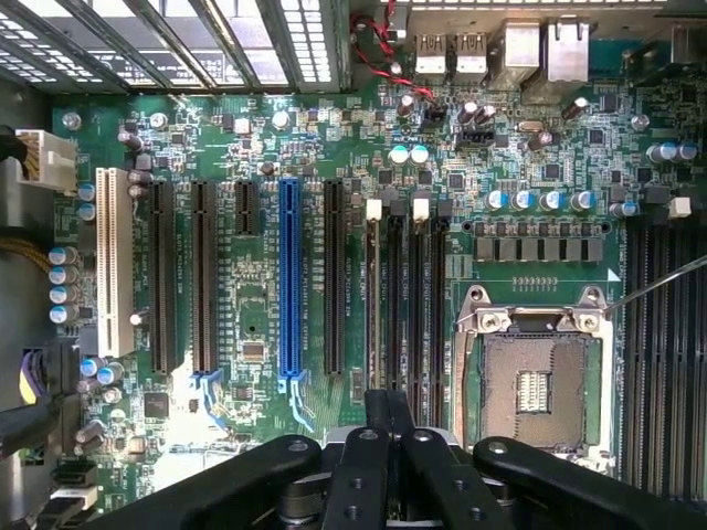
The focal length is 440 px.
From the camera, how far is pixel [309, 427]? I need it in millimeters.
Looks like 207 millimeters.

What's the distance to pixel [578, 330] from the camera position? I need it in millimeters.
Approximately 207 millimeters.

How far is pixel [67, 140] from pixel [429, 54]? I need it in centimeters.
Just about 17.0 centimeters.

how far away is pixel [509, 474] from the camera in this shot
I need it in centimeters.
Close to 9.7 centimeters.

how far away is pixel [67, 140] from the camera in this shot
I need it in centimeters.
Somewhere near 20.0 centimeters.

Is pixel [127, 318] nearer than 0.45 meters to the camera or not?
Yes

